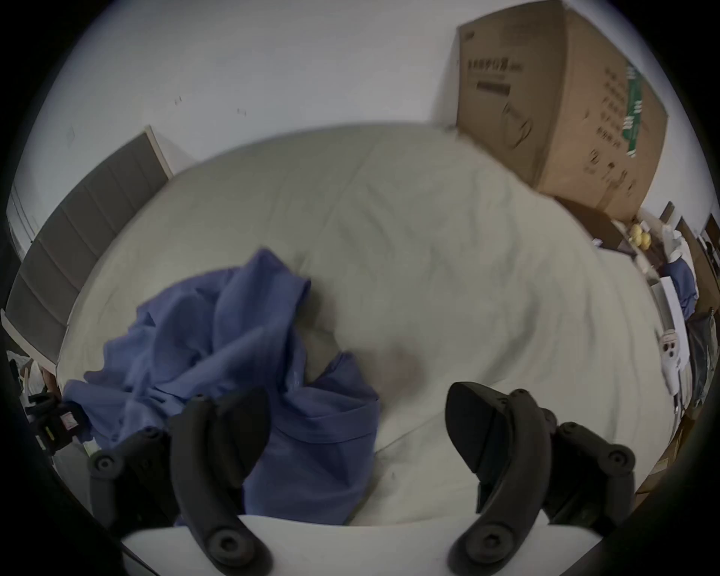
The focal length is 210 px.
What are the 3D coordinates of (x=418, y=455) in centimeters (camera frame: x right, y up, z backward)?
(4.1, -11.7, -11.7)

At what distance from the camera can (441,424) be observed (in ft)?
0.42

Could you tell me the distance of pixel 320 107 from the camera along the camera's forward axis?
2.134ft

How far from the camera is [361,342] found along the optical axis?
0.555ft

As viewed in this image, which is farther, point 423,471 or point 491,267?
point 491,267

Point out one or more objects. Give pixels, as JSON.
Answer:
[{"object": "shirt", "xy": [233, 351]}]

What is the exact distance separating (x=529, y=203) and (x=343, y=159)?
1.223ft

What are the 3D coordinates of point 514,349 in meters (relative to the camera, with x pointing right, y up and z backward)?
(0.137, -0.054, -0.152)

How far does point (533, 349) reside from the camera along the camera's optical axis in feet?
0.49

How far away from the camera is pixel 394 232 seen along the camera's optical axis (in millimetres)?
241

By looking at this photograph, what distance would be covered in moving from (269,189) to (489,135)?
0.61 metres

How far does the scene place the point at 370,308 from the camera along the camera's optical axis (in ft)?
0.61

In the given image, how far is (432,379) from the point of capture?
0.15 meters

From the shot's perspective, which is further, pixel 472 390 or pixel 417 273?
pixel 417 273

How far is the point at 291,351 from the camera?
6.28 inches

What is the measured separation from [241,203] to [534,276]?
453 mm

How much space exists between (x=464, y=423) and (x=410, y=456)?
0.07 m

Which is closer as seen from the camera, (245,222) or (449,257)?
(449,257)
